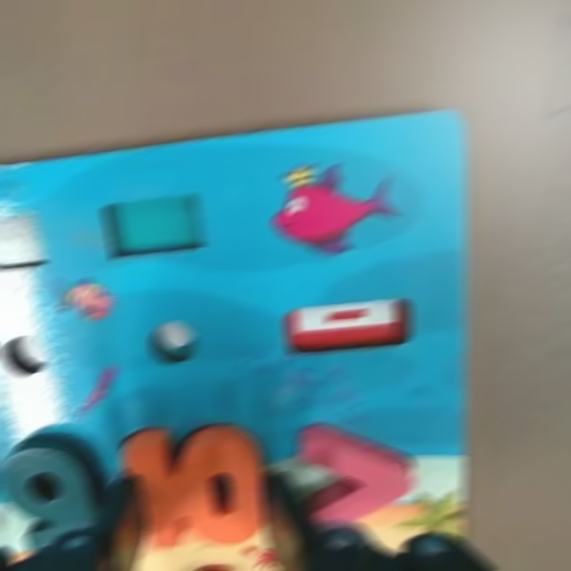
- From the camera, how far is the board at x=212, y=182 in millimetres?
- 133 millimetres
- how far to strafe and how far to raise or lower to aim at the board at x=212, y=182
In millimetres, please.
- right 1 millimetre and up 91 millimetres
